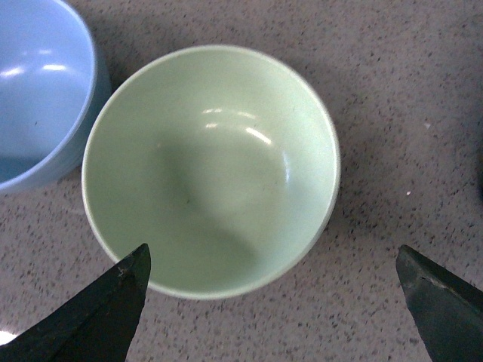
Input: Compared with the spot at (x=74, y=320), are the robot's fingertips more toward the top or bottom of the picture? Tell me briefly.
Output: The robot's fingertips are closer to the top edge than the spot at (x=74, y=320).
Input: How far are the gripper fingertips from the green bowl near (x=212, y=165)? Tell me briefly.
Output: 11.9 cm away.
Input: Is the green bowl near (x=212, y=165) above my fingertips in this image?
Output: Yes.
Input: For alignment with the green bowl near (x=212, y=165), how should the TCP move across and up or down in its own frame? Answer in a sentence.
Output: It's 2.9 cm to the left and 2.4 cm down in the gripper's frame.
